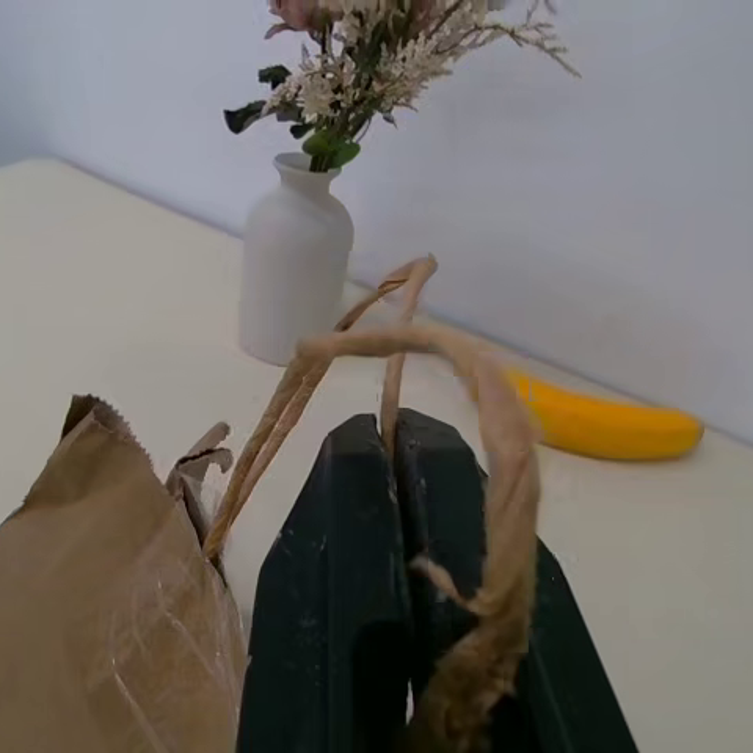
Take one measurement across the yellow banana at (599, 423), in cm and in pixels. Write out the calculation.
True size ≈ 4.1 cm
Opposite edges: (591, 457), (606, 399)
Apparent size = √((606 - 591)² + (457 - 399)²) = 60 px
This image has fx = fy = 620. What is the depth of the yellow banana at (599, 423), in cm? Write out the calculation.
Distance = focal length × true size / apparent size = 620 × 4.1 / 60 = 42.4 cm
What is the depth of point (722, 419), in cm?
47.6
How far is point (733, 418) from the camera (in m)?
0.472
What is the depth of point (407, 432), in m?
0.081
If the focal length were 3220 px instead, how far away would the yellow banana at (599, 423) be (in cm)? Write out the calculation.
Distance = focal length × true size / apparent size = 3220 × 4.1 / 60 = 220.0 cm
